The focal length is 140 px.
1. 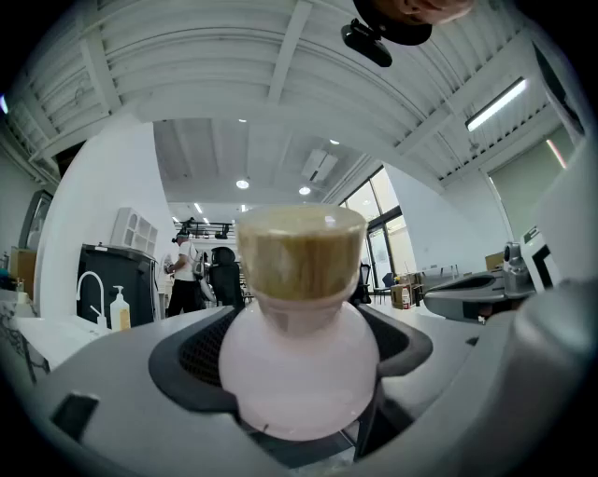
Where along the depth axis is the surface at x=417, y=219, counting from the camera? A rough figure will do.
3.0 meters

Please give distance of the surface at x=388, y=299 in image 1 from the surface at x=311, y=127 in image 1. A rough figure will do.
4.5 meters

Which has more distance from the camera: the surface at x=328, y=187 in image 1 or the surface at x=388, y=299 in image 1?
The surface at x=328, y=187 in image 1

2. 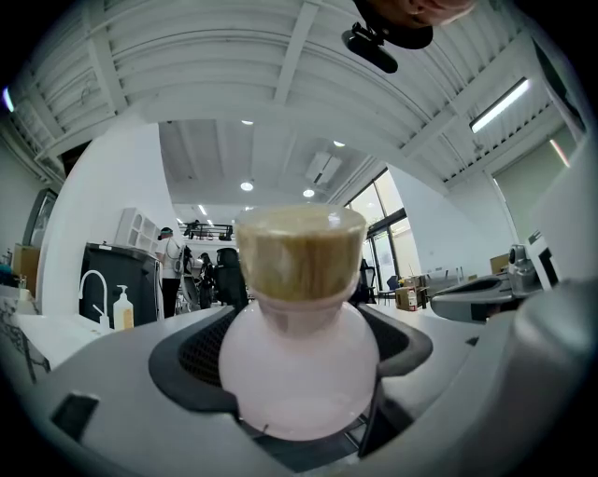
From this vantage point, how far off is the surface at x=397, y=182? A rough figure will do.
3.6 meters

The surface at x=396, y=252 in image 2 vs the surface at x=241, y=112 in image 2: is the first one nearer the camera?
No

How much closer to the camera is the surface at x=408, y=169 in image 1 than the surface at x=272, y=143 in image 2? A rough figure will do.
3.0 meters

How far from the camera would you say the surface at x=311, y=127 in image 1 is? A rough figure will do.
1.2 meters

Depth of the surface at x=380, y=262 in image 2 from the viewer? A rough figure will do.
4.5 meters

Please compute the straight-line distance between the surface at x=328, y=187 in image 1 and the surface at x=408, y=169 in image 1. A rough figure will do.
4.9 meters

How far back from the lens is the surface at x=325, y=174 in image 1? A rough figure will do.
5.6 meters

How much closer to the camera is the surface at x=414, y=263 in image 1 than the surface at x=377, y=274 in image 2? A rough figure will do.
1.2 meters

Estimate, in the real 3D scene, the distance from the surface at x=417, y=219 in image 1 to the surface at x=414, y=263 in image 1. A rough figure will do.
1.3 meters

